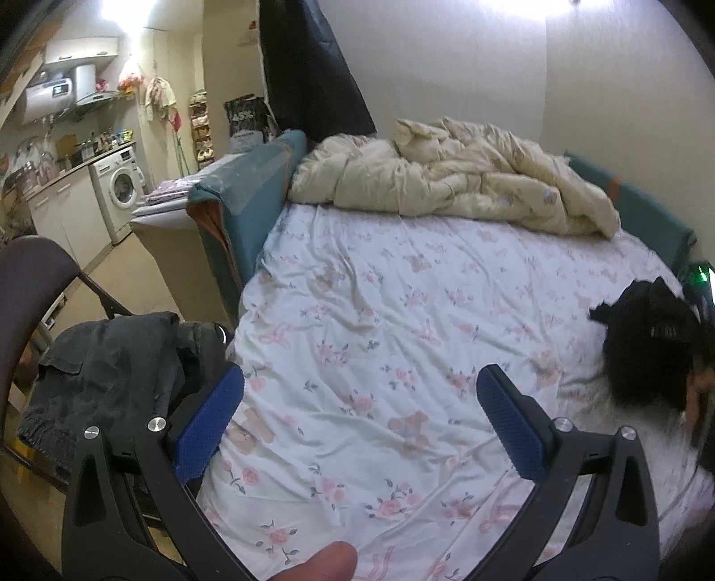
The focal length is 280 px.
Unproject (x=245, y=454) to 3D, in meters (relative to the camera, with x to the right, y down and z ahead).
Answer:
(-0.129, 0.189, 0.251)

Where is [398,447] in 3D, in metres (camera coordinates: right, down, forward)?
(0.048, 0.190, 0.285)

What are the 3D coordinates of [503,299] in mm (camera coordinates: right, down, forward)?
(285, 24, 490)

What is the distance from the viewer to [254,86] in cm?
101.9

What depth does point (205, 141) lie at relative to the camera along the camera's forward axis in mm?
2659

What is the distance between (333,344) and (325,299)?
0.104m

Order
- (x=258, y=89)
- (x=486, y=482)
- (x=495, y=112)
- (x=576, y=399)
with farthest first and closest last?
1. (x=495, y=112)
2. (x=258, y=89)
3. (x=576, y=399)
4. (x=486, y=482)

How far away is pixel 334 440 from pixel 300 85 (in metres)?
1.214

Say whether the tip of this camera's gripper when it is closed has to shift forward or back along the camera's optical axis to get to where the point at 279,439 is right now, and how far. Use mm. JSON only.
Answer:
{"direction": "forward", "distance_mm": 145}

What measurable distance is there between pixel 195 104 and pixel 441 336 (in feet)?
11.943

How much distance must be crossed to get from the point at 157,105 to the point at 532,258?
10.359ft

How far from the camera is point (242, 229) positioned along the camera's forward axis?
448mm

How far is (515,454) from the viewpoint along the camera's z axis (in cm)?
6.9

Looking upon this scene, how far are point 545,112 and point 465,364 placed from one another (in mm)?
1825

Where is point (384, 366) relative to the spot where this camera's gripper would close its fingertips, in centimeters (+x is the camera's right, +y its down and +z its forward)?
(3.7, 7.8, 25.0)

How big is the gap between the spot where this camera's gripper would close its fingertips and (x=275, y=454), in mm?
223

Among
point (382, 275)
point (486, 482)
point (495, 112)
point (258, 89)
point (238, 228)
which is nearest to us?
point (486, 482)

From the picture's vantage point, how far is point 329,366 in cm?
37.7

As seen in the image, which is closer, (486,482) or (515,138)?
(486,482)

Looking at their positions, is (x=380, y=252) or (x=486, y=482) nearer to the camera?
(x=486, y=482)

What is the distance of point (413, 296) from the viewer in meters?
0.500

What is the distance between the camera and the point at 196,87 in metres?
2.291

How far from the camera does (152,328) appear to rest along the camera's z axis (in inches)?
10.95

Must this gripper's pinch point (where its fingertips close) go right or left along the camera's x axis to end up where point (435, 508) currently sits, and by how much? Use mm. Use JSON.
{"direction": "right", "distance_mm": 84}

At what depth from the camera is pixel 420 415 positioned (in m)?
0.318

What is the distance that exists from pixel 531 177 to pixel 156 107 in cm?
308.3

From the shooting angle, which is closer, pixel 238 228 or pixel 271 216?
pixel 238 228
